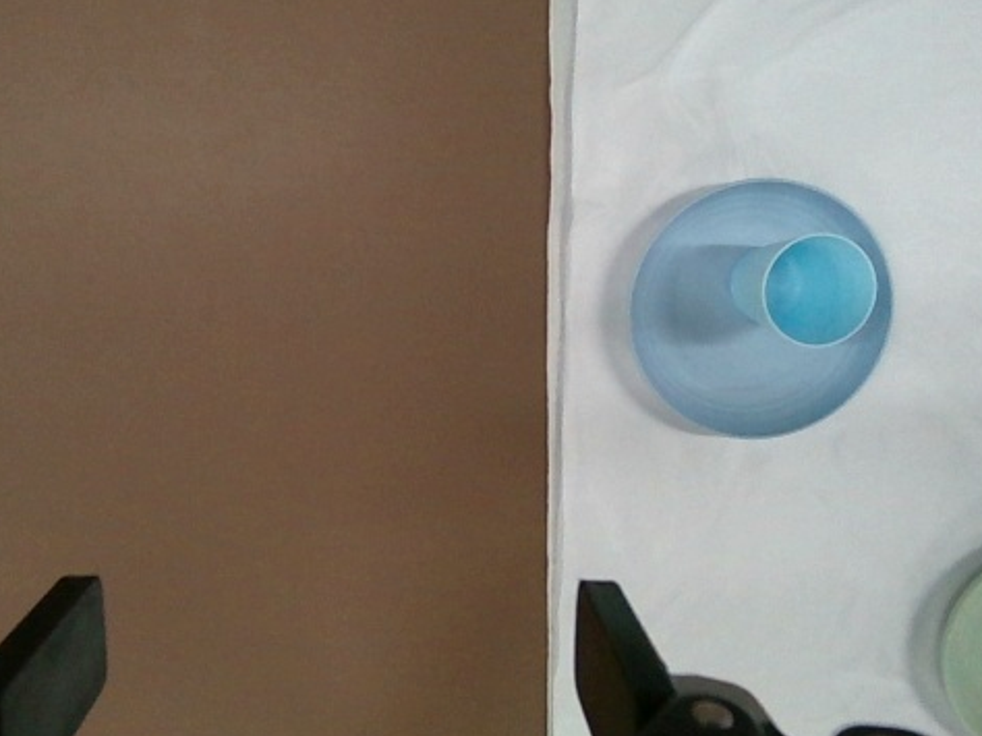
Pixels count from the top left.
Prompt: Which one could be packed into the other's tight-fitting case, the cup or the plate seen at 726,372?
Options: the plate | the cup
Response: the cup

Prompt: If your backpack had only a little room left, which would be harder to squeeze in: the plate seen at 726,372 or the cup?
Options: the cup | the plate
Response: the plate

